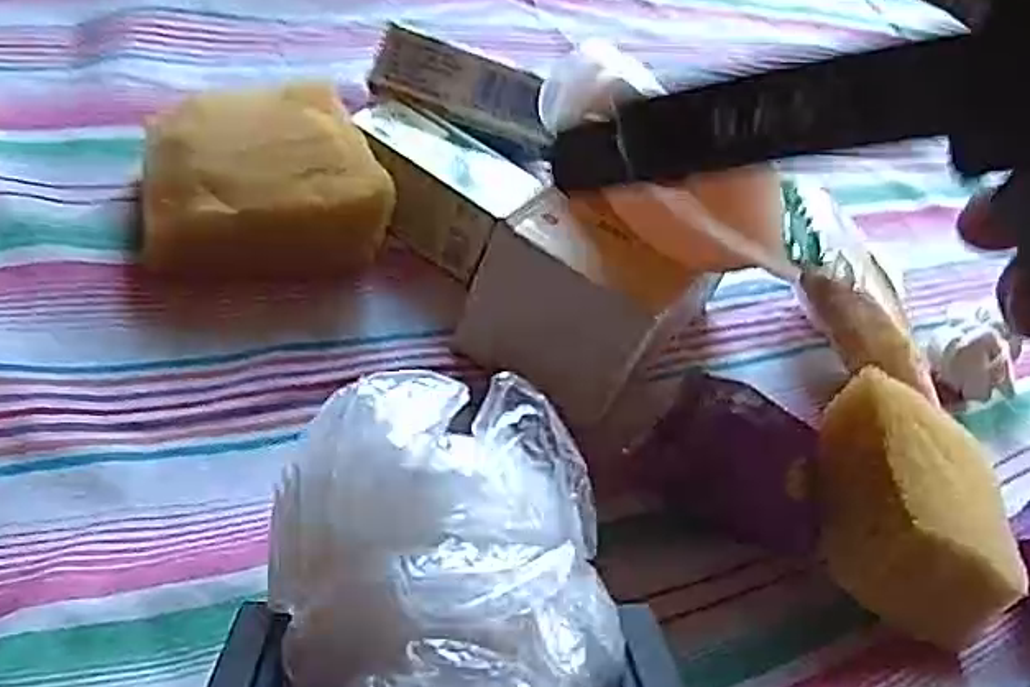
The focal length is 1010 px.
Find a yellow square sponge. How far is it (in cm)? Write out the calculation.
Location: (260, 183)
Edges: (142, 179), (390, 179)
Span in the image = 390 - 142 = 248 px
Actual span ≈ 7.4 cm
Distance from the camera = focal length · actual span / span in the image = 1010 · 7.4 / 248 = 30.1 cm
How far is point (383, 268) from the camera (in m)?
0.323
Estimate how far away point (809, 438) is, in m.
0.272
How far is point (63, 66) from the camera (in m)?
0.351
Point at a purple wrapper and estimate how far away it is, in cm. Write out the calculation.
Location: (725, 457)
Edges: (655, 425), (813, 490)
Span in the image = √((813 - 655)² + (490 - 425)²) = 171 px
Actual span ≈ 4.9 cm
Distance from the camera = focal length · actual span / span in the image = 1010 · 4.9 / 171 = 28.9 cm
